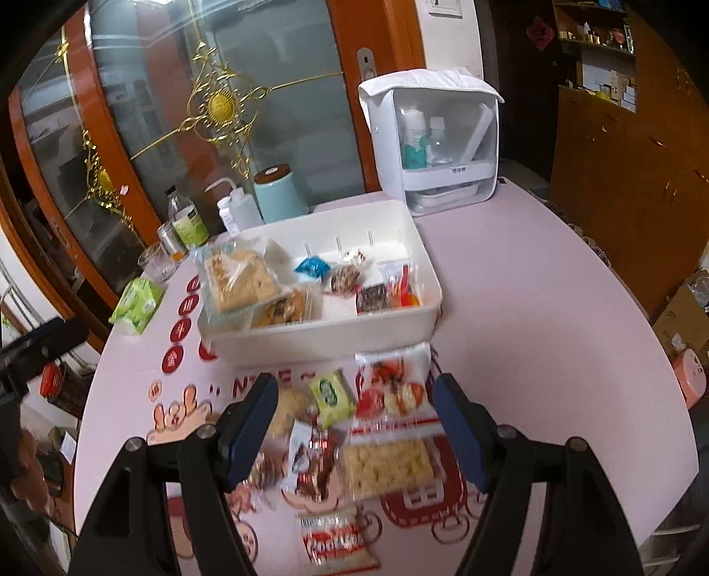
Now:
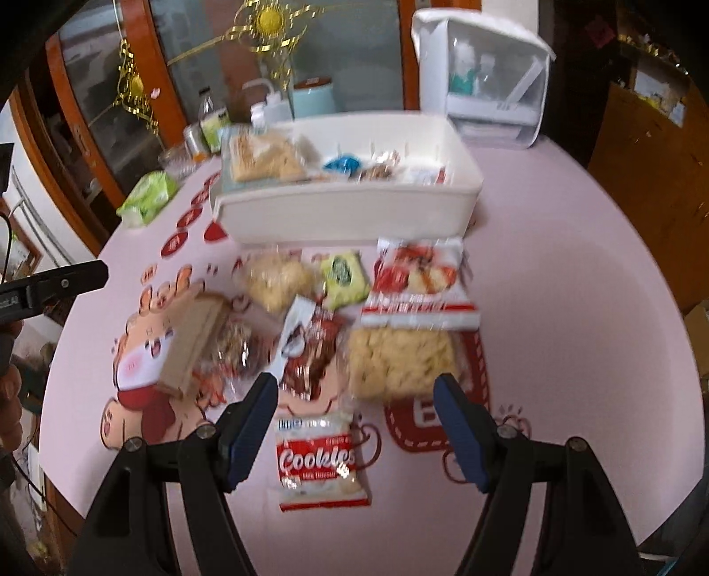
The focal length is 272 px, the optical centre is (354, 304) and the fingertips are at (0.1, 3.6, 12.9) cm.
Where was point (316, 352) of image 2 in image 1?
[319, 466]
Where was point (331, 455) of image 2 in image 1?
[345, 539]
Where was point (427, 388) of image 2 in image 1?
[409, 485]
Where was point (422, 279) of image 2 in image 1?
[395, 400]
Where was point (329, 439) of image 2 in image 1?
[341, 529]
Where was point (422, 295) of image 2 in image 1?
[396, 414]
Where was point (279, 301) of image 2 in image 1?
[281, 426]
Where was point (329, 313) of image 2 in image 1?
[324, 433]
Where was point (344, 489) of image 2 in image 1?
[359, 561]
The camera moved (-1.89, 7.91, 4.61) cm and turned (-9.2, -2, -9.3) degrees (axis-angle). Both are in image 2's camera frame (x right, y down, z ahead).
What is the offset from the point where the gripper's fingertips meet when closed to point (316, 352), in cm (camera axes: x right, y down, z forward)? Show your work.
Match in image 1: (319, 466)
Lens distortion: too large to triangulate
Estimated depth ≈ 21.9 cm
Right of the camera = (x - centre x) * depth / focal length = (316 - 354) * 21.9 / 272 = -3.1 cm
Down from the camera = (y - centre y) * depth / focal length = (352 - 304) * 21.9 / 272 = 3.9 cm
Offset = (right, down, depth) - fingertips = (-3.1, 3.9, 21.9) - (0.1, 3.6, 12.9) = (-3.2, 0.3, 9.0) cm
If I closed now, would that point be between the fingertips? no
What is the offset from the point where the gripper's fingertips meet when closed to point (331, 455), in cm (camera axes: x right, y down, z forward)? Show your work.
Match in image 1: (345, 539)
Lens distortion: too large to triangulate
Estimated depth ≈ 17.4 cm
Right of the camera ≈ -1.7 cm
Down from the camera ≈ 10.9 cm
Offset = (right, down, depth) - fingertips = (-1.7, 10.9, 17.4) - (0.1, 3.6, 12.9) = (-1.8, 7.3, 4.5) cm
If I closed now, would that point be between the fingertips? no
